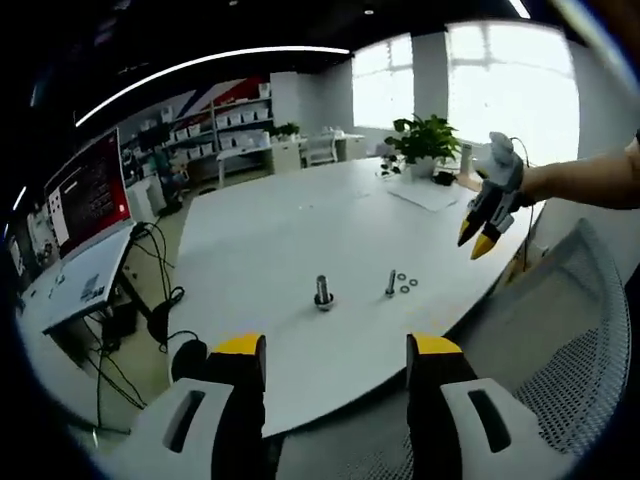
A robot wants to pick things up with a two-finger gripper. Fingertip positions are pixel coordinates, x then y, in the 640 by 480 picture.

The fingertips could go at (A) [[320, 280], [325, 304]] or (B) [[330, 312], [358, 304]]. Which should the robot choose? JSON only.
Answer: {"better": "A", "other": "misses"}

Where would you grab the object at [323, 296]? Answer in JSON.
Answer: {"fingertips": [[309, 295], [336, 289]]}

